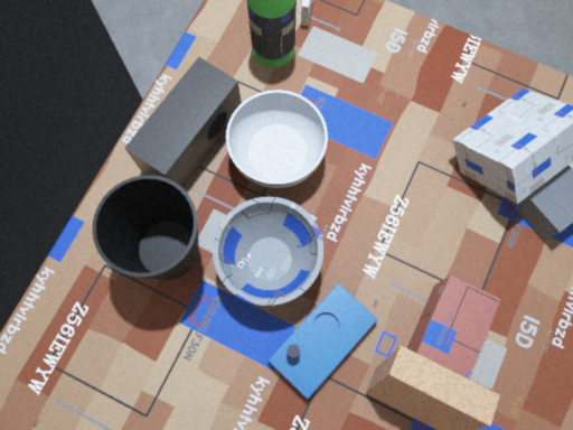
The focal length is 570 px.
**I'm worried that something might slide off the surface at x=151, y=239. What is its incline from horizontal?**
0°

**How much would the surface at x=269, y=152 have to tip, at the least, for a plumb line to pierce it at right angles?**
0°

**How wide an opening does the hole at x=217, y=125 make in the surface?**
3 centimetres

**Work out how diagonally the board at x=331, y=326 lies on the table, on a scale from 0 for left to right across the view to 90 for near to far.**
47°

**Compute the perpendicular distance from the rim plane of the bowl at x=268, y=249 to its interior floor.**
4 centimetres

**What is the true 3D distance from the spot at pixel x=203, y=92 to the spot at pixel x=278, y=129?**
9 centimetres

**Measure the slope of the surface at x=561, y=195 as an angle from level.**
0°

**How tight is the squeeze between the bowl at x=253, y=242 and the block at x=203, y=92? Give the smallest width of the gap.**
6 centimetres

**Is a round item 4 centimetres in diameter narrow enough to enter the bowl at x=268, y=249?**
Yes

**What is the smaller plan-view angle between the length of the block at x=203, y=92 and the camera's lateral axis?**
56°

